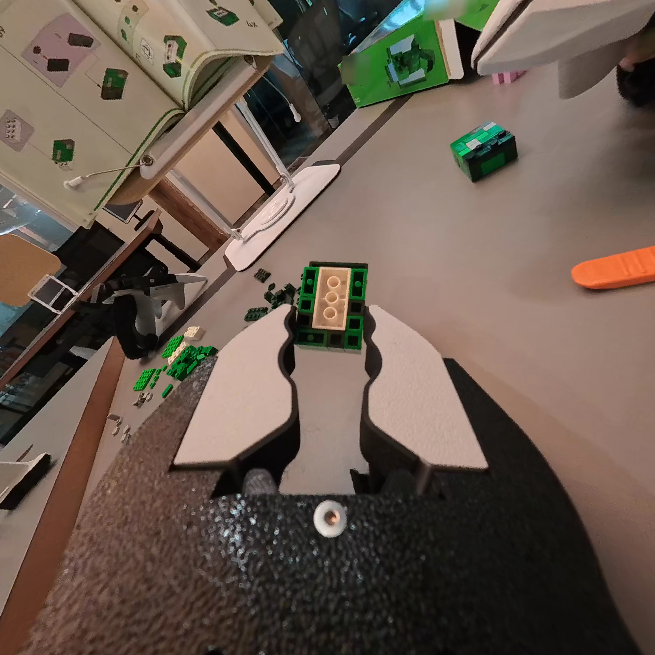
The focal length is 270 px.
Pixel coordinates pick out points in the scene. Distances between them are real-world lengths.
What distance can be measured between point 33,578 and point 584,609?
1.273ft

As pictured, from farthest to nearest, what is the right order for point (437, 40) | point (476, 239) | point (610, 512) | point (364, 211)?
point (437, 40), point (364, 211), point (476, 239), point (610, 512)

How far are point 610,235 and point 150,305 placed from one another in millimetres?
546

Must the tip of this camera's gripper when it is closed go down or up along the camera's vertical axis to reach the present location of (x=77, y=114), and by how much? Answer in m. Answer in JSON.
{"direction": "up", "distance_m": 0.224}

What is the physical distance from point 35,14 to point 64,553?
0.530 metres

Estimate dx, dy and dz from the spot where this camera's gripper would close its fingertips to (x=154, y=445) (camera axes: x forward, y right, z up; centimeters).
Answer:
(-7.8, -4.2, -3.7)

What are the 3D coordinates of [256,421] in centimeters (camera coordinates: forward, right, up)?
(7.1, -1.8, -2.4)

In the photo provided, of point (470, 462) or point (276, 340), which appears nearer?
point (470, 462)

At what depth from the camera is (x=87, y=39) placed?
0.292m

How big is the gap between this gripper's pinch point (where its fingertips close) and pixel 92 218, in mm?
364

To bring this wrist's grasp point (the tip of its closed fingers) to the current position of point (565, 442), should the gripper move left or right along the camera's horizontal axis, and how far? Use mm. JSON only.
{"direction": "right", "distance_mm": 89}

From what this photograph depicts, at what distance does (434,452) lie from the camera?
2.55 inches

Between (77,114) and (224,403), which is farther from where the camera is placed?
(77,114)

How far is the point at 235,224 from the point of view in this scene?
11.787 feet

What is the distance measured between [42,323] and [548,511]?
487.6cm

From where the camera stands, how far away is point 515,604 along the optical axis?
4.1 centimetres

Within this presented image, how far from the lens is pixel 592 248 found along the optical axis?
0.452 feet

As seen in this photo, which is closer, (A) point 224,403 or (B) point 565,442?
(A) point 224,403

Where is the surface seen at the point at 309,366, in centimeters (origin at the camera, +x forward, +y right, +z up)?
(21.1, -1.4, -3.0)

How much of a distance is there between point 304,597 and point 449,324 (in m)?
0.147

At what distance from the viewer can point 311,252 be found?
31.9 centimetres

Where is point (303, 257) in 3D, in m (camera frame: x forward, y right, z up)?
(0.323, -0.028, 0.082)

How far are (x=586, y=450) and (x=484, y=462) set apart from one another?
0.069 m

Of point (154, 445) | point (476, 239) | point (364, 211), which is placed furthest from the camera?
point (364, 211)

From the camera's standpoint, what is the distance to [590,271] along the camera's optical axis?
127mm

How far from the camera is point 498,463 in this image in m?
0.063

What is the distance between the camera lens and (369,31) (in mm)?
2629
